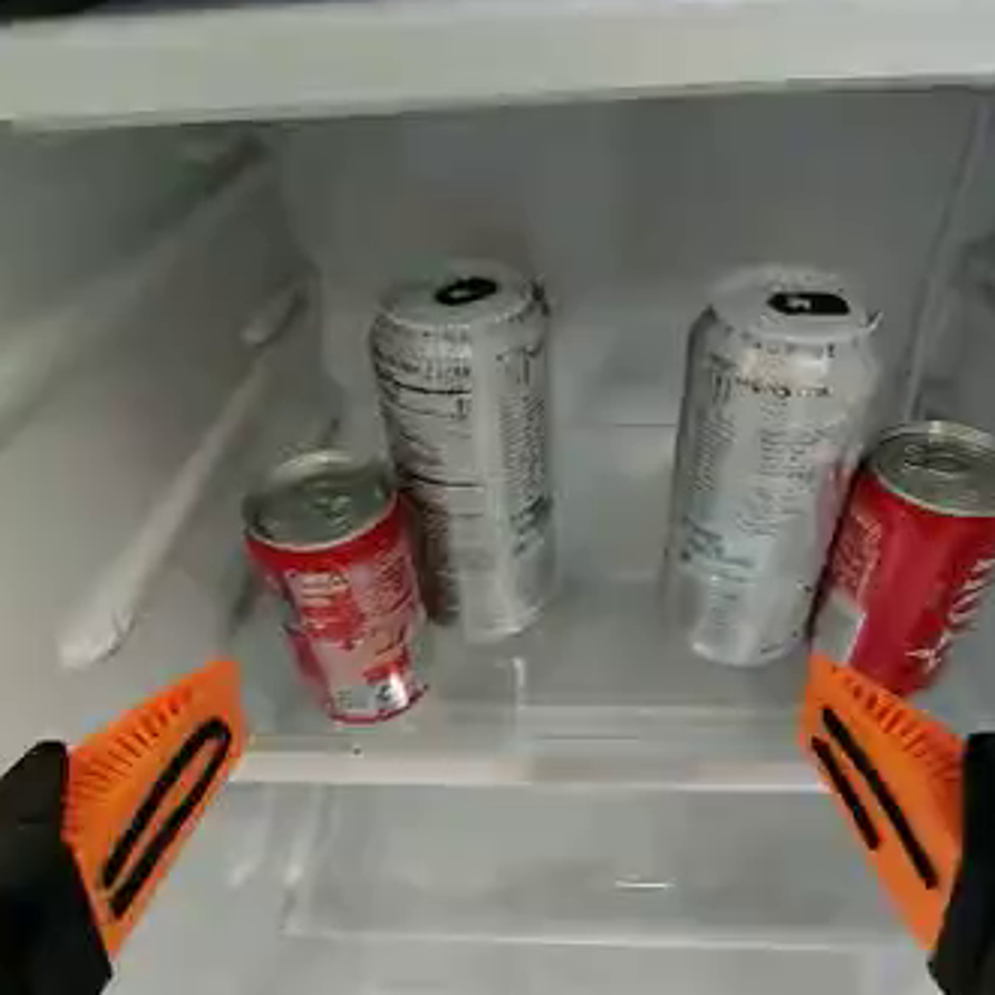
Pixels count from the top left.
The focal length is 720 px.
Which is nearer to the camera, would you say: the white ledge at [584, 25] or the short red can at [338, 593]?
the white ledge

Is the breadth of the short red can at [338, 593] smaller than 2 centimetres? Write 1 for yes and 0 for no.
0

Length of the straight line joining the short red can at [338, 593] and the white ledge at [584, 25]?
18.6 centimetres

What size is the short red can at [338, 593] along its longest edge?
11.2 centimetres

